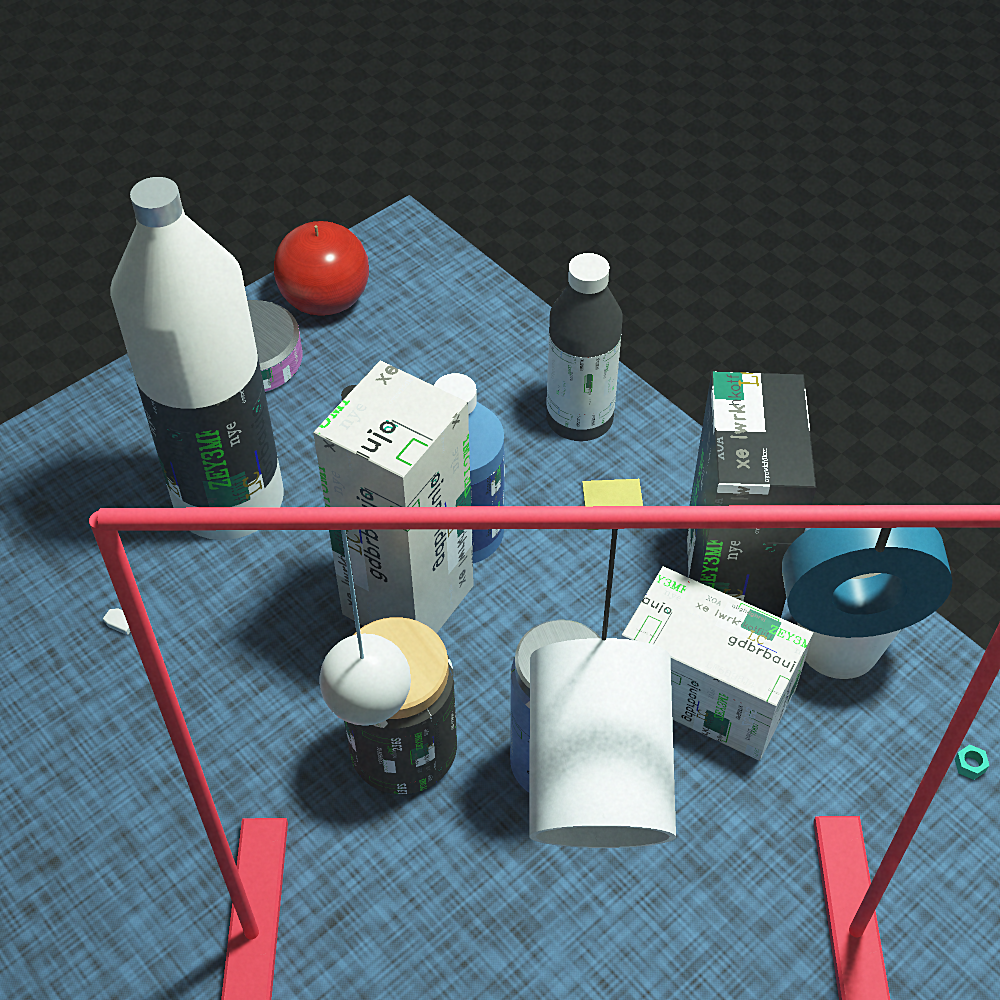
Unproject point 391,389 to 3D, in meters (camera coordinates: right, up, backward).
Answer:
(-0.071, 0.072, -0.947)

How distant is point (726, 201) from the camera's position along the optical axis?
2.563 m

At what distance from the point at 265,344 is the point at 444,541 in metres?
0.302

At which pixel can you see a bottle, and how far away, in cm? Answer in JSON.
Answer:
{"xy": [583, 352], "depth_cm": 111.3}

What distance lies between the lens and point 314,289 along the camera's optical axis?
1234 millimetres

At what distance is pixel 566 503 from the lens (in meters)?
1.157

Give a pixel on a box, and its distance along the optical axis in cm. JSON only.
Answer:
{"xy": [399, 465], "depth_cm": 90.8}

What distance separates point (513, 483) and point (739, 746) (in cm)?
28.7

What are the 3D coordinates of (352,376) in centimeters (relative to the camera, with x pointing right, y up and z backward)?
(-12.6, 10.5, -124.1)

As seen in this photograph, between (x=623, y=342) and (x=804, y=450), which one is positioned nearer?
(x=804, y=450)

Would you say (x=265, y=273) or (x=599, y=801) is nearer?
(x=599, y=801)

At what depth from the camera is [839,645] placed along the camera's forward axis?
3.319 feet

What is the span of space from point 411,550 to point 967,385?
1563 millimetres

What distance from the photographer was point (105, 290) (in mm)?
2431

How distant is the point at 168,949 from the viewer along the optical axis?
36.87 inches

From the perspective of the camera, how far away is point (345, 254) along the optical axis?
123.6 cm

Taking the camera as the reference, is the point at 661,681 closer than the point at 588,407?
Yes

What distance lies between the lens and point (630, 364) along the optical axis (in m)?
2.325

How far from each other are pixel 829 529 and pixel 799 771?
0.442 m
